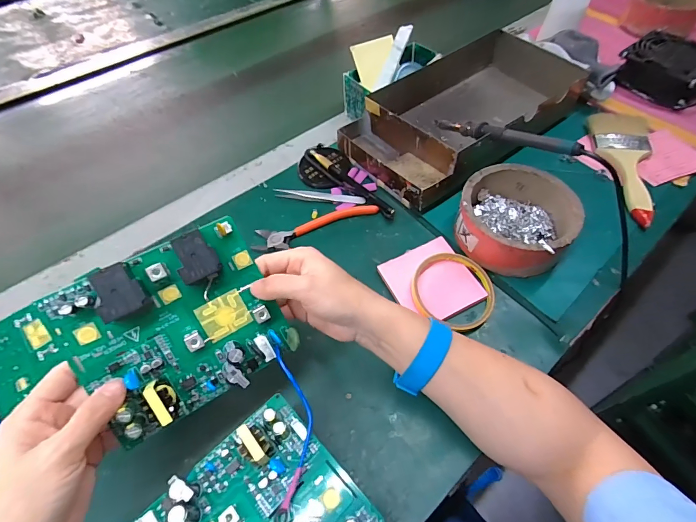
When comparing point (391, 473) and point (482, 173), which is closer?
point (391, 473)

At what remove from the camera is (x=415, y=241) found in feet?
1.381

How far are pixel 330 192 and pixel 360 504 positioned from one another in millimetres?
340

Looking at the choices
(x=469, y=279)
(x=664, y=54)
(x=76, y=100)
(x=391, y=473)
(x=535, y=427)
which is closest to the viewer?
(x=535, y=427)

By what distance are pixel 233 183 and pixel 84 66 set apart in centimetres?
46.0

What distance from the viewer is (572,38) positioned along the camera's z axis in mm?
524

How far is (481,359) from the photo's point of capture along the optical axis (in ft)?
0.919

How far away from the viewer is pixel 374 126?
488mm

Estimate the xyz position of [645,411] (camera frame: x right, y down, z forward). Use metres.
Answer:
(0.529, 0.268, 0.630)

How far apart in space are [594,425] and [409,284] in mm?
190

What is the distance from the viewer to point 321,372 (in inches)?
13.76

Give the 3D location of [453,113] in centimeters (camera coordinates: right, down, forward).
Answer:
(15.8, -22.1, 53.6)

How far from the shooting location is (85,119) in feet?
1.916

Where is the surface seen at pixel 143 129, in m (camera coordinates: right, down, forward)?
(-0.315, -0.205, 0.583)

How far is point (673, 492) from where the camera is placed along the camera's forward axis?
0.216 m

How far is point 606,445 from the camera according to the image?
0.841 feet

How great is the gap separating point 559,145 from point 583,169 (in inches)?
5.77

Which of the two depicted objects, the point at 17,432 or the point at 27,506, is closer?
the point at 27,506

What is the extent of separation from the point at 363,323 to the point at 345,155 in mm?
292

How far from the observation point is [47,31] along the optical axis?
2.542ft

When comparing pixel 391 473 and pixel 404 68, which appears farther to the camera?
pixel 404 68

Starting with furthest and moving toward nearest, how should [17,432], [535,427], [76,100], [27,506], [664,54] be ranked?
[76,100] → [664,54] → [535,427] → [17,432] → [27,506]

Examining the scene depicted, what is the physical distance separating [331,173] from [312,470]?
339 mm
